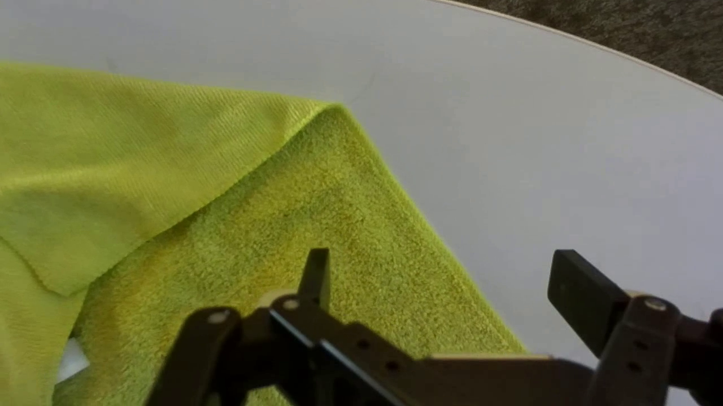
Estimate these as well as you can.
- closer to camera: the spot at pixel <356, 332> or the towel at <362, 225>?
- The spot at pixel <356, 332>.
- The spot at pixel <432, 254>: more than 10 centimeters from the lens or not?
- Yep.
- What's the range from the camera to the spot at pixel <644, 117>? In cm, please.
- 21.3 centimeters.
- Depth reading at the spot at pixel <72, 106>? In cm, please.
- 21.0 centimeters.
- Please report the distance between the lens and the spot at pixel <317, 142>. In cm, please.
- 21.5 centimeters.
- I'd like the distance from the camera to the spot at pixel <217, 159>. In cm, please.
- 21.3 centimeters.
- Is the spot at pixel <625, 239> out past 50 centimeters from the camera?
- Nope.
